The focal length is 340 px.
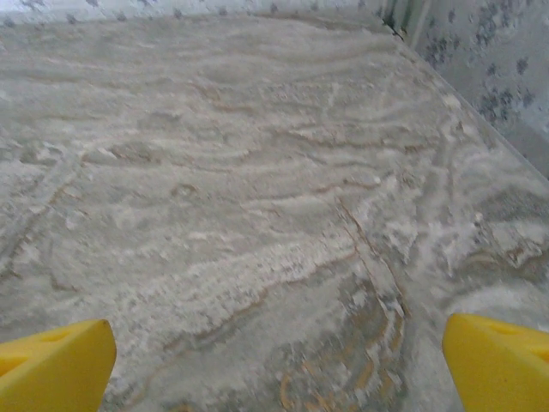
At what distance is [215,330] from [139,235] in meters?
0.071

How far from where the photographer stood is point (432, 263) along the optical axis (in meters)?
0.179

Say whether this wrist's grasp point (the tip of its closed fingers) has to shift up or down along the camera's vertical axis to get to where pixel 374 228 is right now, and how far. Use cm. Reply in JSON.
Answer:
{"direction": "up", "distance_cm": 2.3}

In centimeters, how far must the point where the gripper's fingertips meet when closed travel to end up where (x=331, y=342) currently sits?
6.8

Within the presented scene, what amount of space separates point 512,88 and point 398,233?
0.234 meters

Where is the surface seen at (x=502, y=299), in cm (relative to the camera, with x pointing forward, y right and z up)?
(16.7, 11.4, -4.7)

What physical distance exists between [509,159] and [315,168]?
0.141 m

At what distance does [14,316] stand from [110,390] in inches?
2.44

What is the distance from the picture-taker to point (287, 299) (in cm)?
16.4

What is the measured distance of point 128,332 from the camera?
15.1cm

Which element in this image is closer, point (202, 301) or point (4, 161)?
point (202, 301)

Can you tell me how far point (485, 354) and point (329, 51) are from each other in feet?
1.054

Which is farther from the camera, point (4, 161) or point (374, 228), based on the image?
point (4, 161)

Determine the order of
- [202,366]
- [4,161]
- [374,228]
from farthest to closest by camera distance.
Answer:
[4,161] → [374,228] → [202,366]

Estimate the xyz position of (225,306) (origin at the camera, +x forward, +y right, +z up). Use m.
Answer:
(0.161, -0.024, -0.048)

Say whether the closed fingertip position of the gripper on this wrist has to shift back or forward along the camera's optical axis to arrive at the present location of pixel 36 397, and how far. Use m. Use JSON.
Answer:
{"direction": "back", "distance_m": 0.028}

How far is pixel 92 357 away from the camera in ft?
0.275

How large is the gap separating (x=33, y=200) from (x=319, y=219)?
0.171 metres

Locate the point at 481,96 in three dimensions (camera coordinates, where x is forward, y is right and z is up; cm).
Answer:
(35.0, 21.7, 11.6)

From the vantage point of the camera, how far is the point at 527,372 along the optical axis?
0.213ft

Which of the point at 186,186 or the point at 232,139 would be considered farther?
the point at 232,139

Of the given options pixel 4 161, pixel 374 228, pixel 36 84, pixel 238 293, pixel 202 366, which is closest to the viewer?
pixel 202 366

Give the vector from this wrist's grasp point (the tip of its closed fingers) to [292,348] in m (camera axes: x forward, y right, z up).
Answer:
(0.056, 0.007, -0.028)

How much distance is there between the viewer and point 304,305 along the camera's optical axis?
0.533 ft

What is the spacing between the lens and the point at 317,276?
0.566 ft

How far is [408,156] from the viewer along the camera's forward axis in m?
0.235

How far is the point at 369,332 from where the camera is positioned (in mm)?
155
